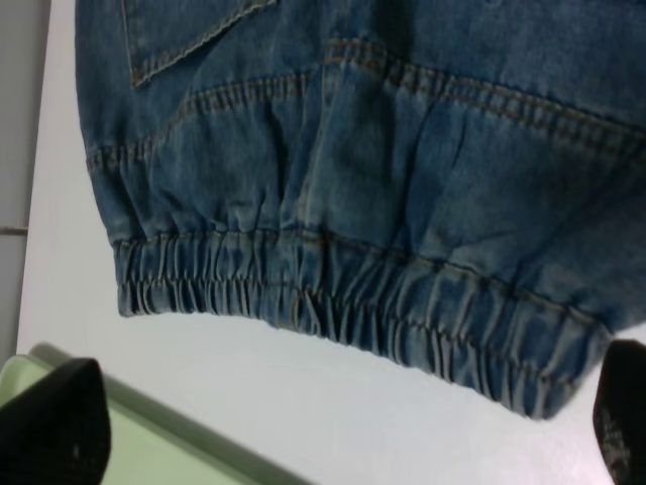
Along the viewing direction, how far away is the surface at (400, 437)?
I'd say 29.6 cm.

Not the pixel distance, the real one: how far is the surface at (400, 437) from the surface at (138, 366)?
Just about 22.9 cm.

What's the distance from my viewpoint to the surface at (138, 366)?
About 44.8 cm.

please estimate depth for the surface at (626, 444)
I'd say 11.2 cm.

Can you tell how far the surface at (43, 431) is from the camera?
I'd estimate 10.2 cm.

